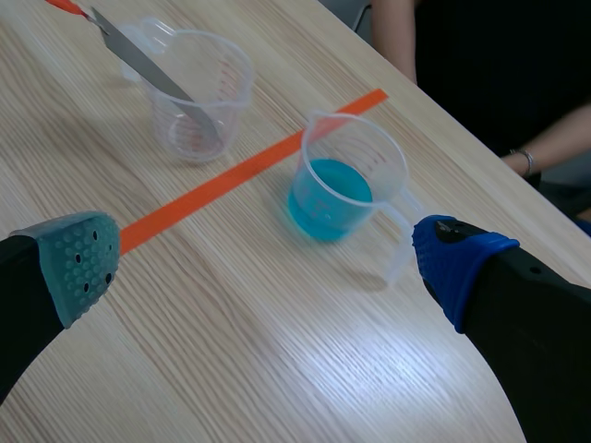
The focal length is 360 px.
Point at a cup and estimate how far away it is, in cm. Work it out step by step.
Position in the image: (352, 171)
Edge pixels: (329, 241), (390, 137)
Apparent size = √((390 - 329)² + (241 - 137)²) = 121 px
Physical size ≈ 10.9 cm
Depth = focal length × physical size / apparent size = 360 × 10.9 / 121 = 32.4 cm
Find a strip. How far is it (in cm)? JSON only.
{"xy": [164, 217], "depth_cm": 31.5}
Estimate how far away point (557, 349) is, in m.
0.066
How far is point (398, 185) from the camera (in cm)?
30.2
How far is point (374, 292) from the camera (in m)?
0.339
